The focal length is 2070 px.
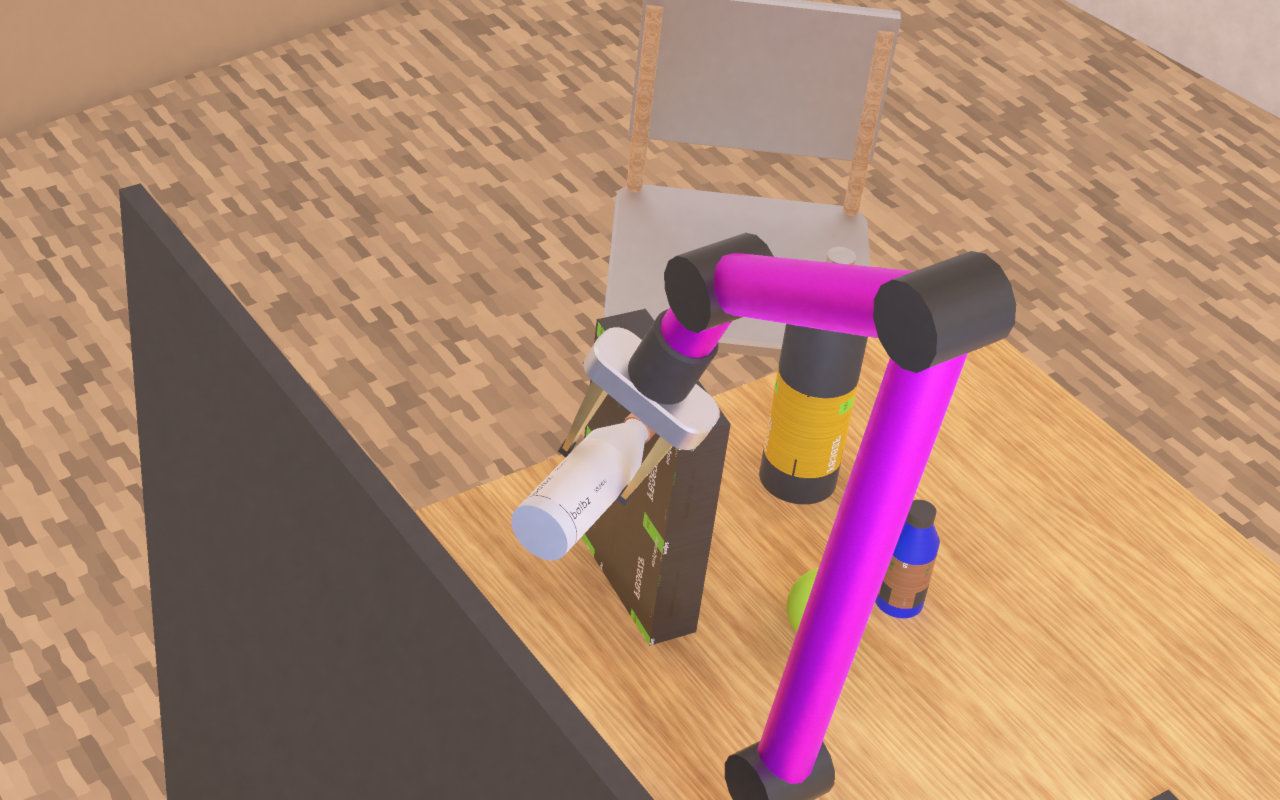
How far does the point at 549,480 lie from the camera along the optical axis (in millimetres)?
1857

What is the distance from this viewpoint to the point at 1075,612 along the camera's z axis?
2.210m

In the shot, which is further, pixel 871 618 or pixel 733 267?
pixel 871 618

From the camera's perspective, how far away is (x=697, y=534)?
2.032 m

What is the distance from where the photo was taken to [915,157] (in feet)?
15.150

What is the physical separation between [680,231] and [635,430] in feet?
5.314

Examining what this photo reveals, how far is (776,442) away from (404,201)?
7.162ft

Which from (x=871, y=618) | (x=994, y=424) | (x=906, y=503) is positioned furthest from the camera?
(x=994, y=424)

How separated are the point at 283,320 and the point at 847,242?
112.6cm

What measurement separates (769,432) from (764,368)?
1725 millimetres

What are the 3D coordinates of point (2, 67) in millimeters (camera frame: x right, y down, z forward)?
(-1304, -680, 4237)

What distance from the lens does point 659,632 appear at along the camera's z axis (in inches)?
82.87

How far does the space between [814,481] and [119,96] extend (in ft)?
8.788

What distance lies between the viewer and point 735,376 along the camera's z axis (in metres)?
3.966

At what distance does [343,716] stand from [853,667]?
617 millimetres

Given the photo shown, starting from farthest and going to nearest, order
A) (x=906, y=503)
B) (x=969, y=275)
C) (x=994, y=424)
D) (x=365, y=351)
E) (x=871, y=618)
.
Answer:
(x=365, y=351) > (x=994, y=424) > (x=871, y=618) > (x=906, y=503) > (x=969, y=275)

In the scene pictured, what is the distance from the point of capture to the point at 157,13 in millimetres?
4434

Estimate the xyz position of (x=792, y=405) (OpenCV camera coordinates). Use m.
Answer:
(0.163, 0.006, 2.217)

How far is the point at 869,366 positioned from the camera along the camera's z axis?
8.194 ft

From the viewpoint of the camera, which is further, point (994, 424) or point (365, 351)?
point (365, 351)

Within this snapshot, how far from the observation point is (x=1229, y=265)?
4413 millimetres

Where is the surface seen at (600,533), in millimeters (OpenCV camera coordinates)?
(-41, 140, 2168)
